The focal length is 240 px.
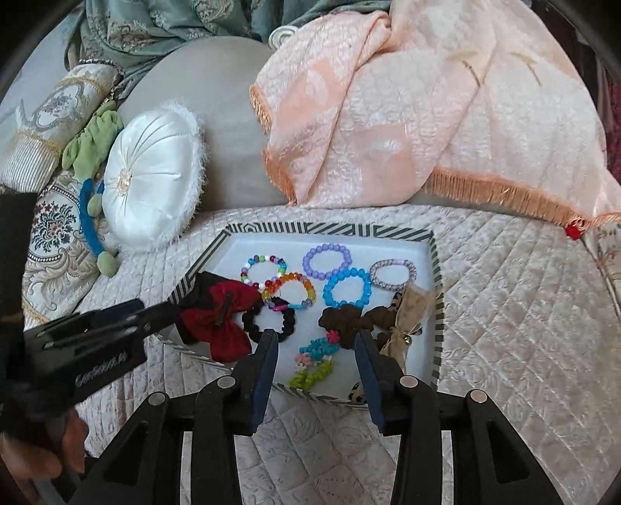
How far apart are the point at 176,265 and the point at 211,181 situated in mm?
249

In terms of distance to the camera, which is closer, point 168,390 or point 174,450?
point 174,450

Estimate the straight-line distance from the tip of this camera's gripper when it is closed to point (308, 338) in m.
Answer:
0.123

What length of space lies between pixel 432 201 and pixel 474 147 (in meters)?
0.133

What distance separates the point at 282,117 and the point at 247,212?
0.787ft

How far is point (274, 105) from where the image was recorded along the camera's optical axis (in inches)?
14.95

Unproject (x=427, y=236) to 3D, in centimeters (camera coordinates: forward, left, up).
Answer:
(28.8, -15.2, 5.2)

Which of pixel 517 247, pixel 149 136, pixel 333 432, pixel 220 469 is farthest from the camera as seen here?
pixel 149 136

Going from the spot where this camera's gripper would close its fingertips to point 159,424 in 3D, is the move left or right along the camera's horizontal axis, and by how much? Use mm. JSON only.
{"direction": "left", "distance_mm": 49}

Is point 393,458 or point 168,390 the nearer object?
point 393,458

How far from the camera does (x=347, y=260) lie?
0.314m

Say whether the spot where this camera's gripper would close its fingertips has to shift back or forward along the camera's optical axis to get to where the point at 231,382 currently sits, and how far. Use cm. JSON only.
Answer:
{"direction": "back", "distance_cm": 5.3}

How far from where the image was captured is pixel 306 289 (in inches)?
11.74

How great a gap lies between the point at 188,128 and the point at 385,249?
481mm

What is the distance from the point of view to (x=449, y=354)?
0.203m

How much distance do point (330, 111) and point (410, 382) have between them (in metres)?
0.408

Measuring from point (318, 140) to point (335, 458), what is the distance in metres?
0.439

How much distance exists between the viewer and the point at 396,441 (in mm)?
157

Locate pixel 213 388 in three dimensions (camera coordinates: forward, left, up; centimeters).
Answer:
(7.2, 3.5, -3.9)

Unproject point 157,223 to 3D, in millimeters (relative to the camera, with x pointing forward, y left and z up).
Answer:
(428, 332, 112)

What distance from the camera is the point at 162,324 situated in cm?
14.8

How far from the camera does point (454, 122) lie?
0.871 ft

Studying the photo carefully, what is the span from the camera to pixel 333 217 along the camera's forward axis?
41.7 cm

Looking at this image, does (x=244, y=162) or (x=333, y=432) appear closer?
(x=333, y=432)

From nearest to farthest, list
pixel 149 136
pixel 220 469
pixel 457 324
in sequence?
pixel 220 469
pixel 457 324
pixel 149 136

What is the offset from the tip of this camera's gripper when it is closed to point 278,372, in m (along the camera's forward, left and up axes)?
(0.097, 0.035, -0.061)

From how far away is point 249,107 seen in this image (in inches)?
15.91
